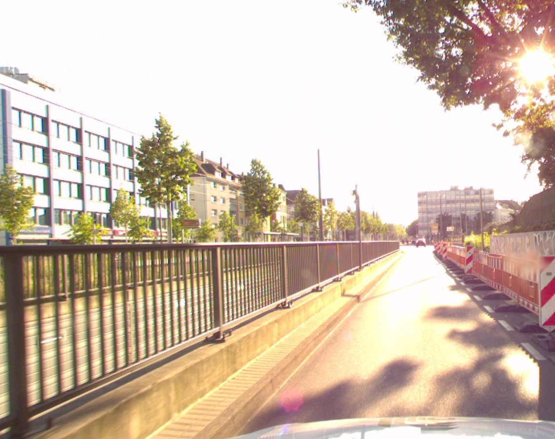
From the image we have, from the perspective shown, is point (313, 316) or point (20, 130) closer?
point (313, 316)

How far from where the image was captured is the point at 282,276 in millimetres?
7593

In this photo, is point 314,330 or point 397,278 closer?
point 314,330

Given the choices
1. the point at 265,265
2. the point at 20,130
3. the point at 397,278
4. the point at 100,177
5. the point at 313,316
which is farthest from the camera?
the point at 100,177

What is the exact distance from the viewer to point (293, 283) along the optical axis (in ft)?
26.7

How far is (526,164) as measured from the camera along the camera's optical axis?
45.2m

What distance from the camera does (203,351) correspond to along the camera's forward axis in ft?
15.1

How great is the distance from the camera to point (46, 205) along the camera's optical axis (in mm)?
61414

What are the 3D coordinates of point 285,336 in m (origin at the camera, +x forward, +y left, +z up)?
(6.79, -0.16, -1.62)

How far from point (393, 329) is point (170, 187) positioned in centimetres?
1207

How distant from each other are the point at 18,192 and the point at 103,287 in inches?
1233

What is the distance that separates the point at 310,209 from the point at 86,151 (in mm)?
40133

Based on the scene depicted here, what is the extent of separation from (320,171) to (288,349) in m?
38.5

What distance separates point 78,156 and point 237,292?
2573 inches

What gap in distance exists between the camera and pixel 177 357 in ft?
14.4

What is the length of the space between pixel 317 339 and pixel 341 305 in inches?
116

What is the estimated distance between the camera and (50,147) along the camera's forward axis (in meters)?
62.5

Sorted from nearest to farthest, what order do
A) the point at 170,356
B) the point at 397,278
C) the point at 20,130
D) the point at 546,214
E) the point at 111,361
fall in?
1. the point at 111,361
2. the point at 170,356
3. the point at 397,278
4. the point at 546,214
5. the point at 20,130

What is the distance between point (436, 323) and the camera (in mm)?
8085

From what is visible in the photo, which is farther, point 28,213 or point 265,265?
point 28,213

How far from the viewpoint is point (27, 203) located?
31.7m

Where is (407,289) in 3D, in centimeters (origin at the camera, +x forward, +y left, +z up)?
(1372, -391, -210)

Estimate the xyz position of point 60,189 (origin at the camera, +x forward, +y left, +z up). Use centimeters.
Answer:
(6371, 2350, 326)
